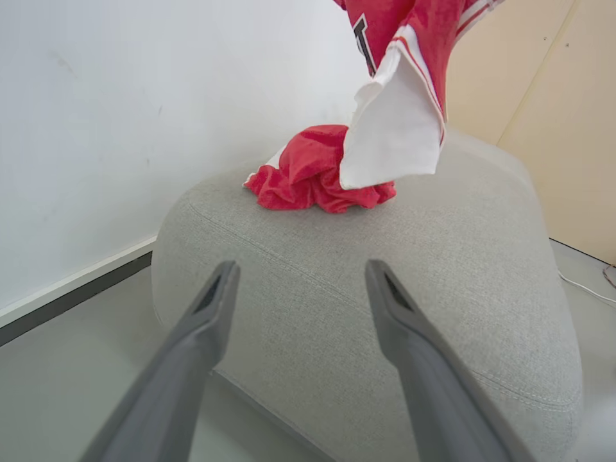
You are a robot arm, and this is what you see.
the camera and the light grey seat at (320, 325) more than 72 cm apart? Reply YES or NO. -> NO
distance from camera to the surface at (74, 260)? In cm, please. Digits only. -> 55.0
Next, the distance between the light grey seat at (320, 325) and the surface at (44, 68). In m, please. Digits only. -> 0.482
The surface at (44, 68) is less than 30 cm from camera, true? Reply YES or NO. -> NO
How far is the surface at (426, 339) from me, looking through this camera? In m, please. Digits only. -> 0.072
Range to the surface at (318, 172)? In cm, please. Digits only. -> 36.8
